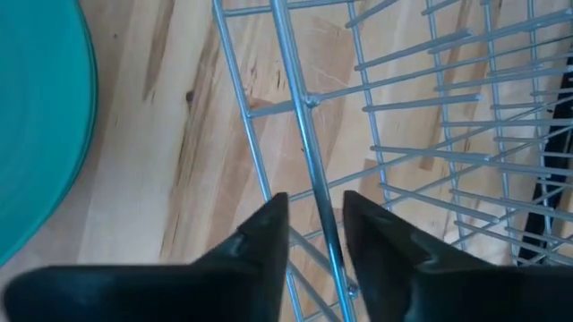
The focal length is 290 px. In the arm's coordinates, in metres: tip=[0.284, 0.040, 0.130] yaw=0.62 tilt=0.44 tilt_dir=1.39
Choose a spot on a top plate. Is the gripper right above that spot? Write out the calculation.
Top plate: pixel (48, 81)
Spot straight below the gripper: (314, 208)
Offset right in the picture ≈ -0.130 m
Offset up in the picture ≈ 0.063 m
Picture right, in the arm's axes = (cos(yaw), sin(yaw)) = (cos(0.62), sin(0.62)) = (0.814, 0.581)
Picture up, in the arm's axes = (-sin(yaw), cos(yaw)) = (-0.581, 0.814)
Move = offset right × picture right + offset up × picture up = -0.130 × (0.814, 0.581) + 0.063 × (-0.581, 0.814) = (-0.142, -0.024) m
Target = tip + move = (0.284, 0.040) + (-0.142, -0.024) = (0.142, 0.016) m
Distance to move = √((-0.142)² + (-0.024)²) = 0.144 m
Lined up (within 0.02 m)? 0.144 ≥ 0.02, so no
